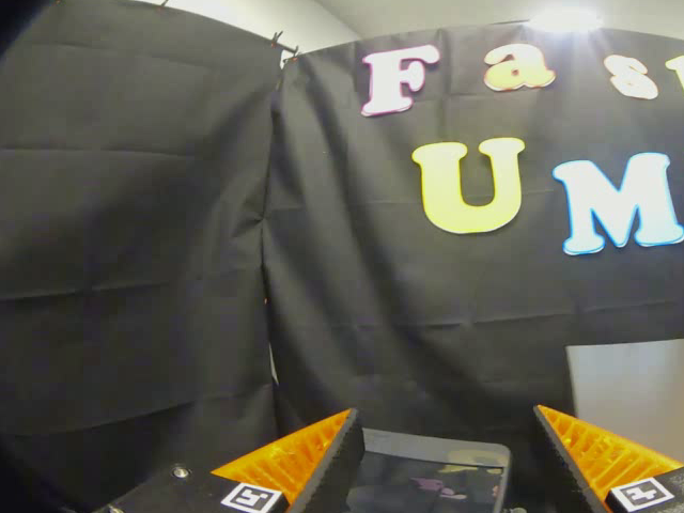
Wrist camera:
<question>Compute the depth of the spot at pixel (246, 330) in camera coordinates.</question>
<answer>~934 mm</answer>
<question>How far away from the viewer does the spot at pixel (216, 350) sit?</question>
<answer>~856 mm</answer>
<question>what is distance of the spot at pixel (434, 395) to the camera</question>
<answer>~891 mm</answer>
